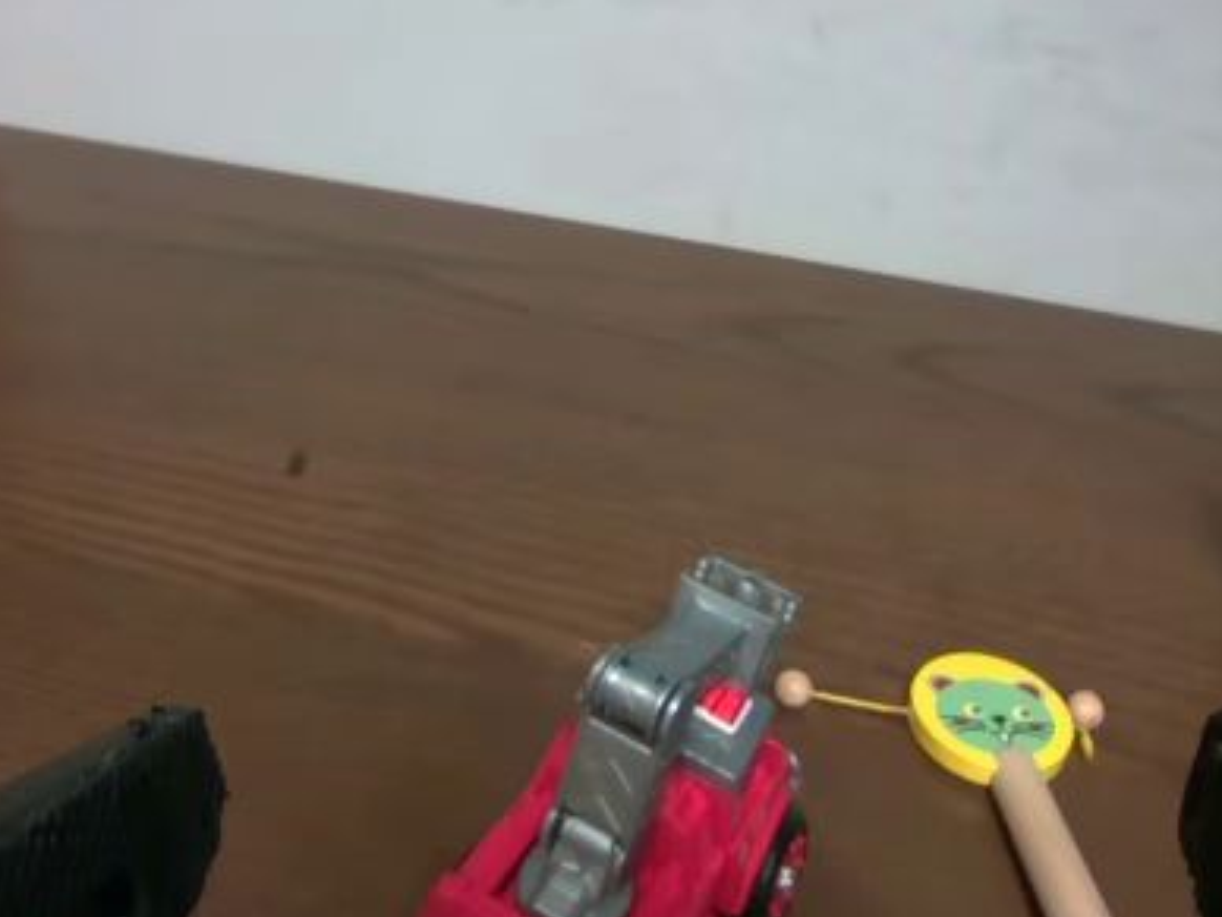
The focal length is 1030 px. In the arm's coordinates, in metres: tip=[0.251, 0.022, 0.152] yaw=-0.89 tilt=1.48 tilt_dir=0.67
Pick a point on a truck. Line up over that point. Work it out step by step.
Truck: pixel (640, 858)
Where the gripper would land: below the picture
Error right in the picture ≈ 0.005 m
Error up in the picture ≈ 0.065 m
Picture right, in the arm's axes = (cos(yaw), sin(yaw)) = (cos(-0.89), sin(-0.89)) = (0.629, -0.777)
Picture up, in the arm's axes = (-sin(yaw), cos(yaw)) = (0.777, 0.629)
Move = error right × picture right + error up × picture up = 0.005 × (0.629, -0.777) + 0.065 × (0.777, 0.629) = (0.054, 0.037) m
Target = tip + move = (0.251, 0.022) + (0.054, 0.037) = (0.305, 0.059) m
Distance to move = √(0.054² + 0.037²) = 0.065 m
Already lined up (within 0.02 m)? 0.065 ≥ 0.02, so no
